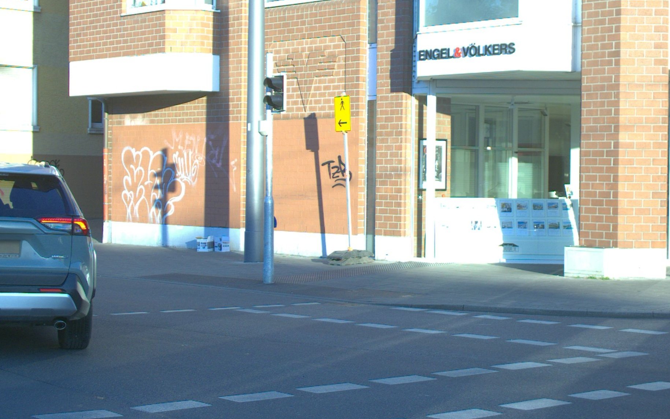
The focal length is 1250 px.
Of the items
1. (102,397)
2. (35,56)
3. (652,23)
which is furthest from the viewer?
(35,56)

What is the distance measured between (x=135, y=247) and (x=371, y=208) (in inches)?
227

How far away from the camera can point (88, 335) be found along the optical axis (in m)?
10.6

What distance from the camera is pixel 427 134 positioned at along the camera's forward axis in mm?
22344

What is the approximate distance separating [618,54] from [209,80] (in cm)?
936

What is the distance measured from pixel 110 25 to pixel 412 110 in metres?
8.17

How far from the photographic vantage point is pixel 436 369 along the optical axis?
1020 centimetres

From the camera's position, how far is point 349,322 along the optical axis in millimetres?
14046

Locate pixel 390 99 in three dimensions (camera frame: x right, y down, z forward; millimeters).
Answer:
(990, -1969, 22506)

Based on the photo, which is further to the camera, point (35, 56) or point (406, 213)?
point (35, 56)

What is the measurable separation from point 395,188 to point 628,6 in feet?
18.1

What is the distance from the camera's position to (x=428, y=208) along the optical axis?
22419mm

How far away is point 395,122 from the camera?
2245 cm

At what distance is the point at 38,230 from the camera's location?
9.89m

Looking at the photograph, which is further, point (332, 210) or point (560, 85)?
point (332, 210)

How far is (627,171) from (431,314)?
5.36 m

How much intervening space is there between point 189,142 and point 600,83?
10258 millimetres

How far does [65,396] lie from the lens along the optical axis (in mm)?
8598

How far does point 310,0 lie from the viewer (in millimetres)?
24163

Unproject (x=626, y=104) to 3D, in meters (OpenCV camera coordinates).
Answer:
(4.44, -1.59, 19.05)

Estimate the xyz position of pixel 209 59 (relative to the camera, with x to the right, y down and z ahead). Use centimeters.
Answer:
(-254, -302, 2544)

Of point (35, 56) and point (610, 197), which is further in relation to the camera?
point (35, 56)

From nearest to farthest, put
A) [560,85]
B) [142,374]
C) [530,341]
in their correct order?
[142,374], [530,341], [560,85]
